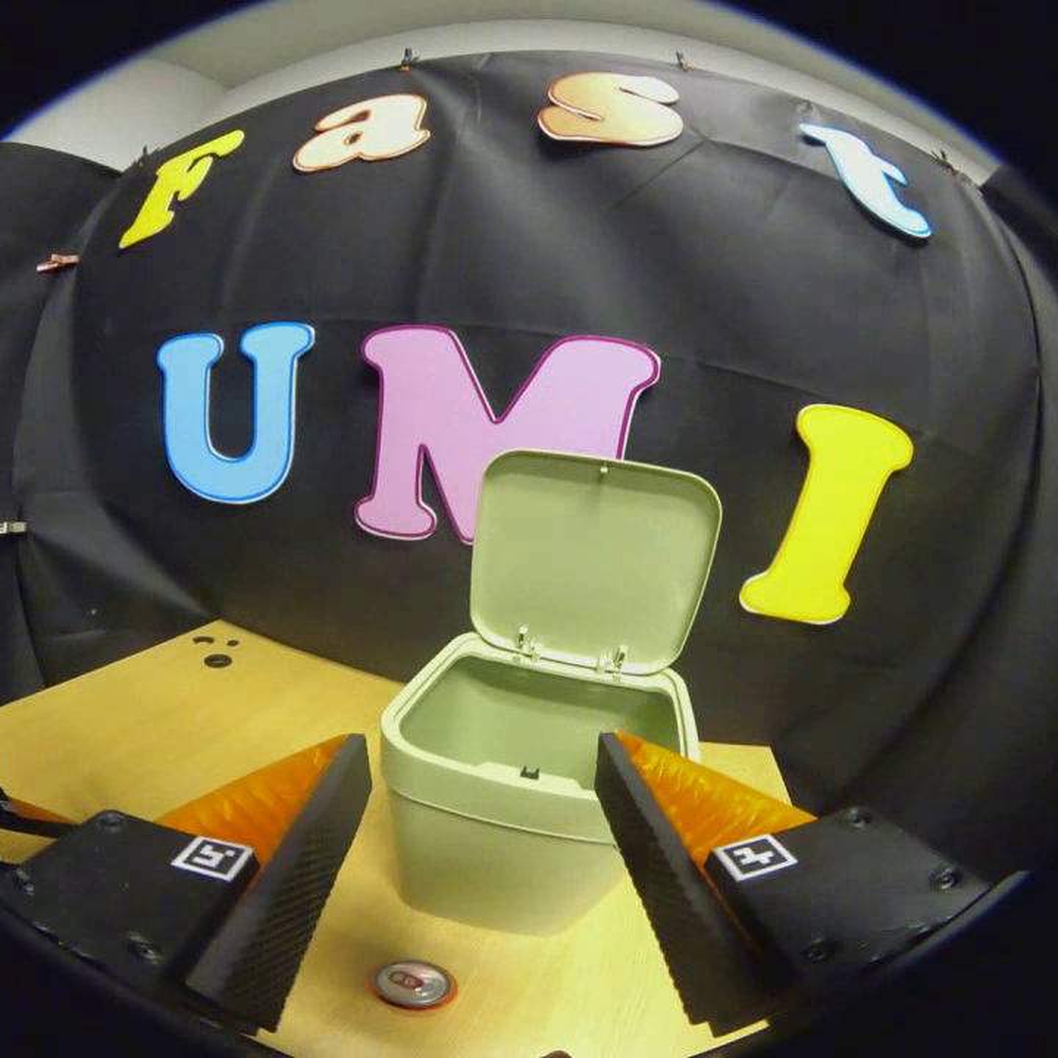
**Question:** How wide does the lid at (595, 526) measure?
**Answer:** approx. 18.7 cm

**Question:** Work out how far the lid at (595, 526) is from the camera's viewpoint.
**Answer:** approx. 35.0 cm

